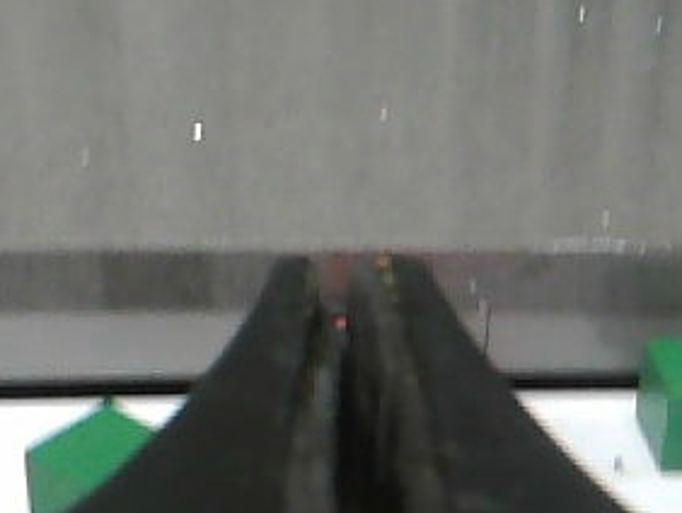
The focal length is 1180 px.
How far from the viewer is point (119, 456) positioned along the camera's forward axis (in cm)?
53.3

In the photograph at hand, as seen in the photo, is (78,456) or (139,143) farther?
(139,143)

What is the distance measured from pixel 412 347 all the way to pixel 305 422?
0.051ft

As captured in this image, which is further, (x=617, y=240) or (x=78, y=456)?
(x=617, y=240)

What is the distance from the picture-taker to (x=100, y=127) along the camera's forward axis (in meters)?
0.741

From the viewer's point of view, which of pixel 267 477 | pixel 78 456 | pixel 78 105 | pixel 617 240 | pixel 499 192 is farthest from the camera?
pixel 78 105

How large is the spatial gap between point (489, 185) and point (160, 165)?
19.0cm

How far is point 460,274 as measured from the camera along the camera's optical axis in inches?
24.30

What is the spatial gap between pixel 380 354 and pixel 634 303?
0.545 m

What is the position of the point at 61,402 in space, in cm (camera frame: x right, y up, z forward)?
(-14.6, -7.5, 64.6)

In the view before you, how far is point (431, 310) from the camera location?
11.3 cm

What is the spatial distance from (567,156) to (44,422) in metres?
0.332

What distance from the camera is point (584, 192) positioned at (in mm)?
671

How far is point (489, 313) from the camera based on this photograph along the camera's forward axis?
2.072ft

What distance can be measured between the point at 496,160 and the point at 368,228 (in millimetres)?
121

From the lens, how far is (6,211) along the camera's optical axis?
63.7 cm

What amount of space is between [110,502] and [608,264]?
0.561 meters

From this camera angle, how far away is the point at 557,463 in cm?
8.5

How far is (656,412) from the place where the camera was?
605 millimetres

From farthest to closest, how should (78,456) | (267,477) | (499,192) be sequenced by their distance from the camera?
(499,192)
(78,456)
(267,477)

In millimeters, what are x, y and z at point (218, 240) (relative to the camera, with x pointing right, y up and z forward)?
(-62, 8, 611)

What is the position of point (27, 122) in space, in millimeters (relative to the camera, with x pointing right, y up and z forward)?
(-197, 84, 747)

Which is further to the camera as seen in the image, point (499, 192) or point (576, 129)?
point (576, 129)
